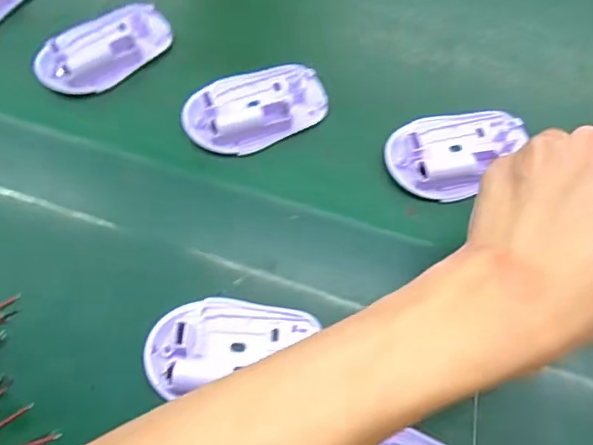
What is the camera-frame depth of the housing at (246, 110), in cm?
36.9
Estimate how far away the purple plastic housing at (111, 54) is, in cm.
39.3
